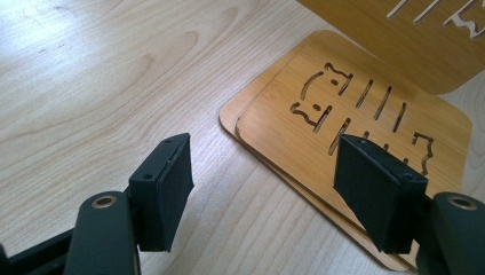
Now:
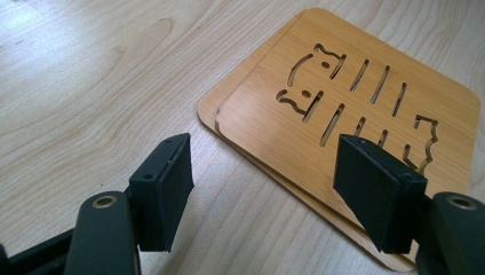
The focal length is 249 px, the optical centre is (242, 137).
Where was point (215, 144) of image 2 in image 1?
[234, 148]
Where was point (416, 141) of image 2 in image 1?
[414, 156]
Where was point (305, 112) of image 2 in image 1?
[316, 124]
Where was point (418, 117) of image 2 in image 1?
[415, 134]
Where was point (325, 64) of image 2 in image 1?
[334, 82]
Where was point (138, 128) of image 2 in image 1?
[166, 129]
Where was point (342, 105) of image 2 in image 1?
[348, 120]
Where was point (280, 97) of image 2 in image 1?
[294, 109]
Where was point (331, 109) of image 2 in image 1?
[338, 122]
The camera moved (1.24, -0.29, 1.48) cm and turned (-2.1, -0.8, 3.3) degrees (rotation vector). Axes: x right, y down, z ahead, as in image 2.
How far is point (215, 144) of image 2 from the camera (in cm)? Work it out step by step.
Match in image 1: (234, 148)
Lens distortion: small
Corrected for the turn = (234, 148) rotated by (2.1, 0.8, -3.3) degrees = (238, 139)
Parallax in x = 238 - 215 = 23 px
Pixels from centre = 238 - 242 = -4 px
Depth = (focal length * move right - pixels from centre * move ahead) / parallax = (249 * 1.24 - (-4) * 1.48) / 23 = (308.76 - (-5.92)) / 23 = 314.68 / 23 = 13.7 cm
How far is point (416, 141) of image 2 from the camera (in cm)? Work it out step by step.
Match in image 1: (414, 156)
Lens distortion: small
Corrected for the turn = (414, 156) rotated by (2.1, 0.8, -3.3) degrees = (419, 137)
Parallax in y = 137 - 141 = -4 px, too small to triangulate
Estimated depth ~ 15.0 cm
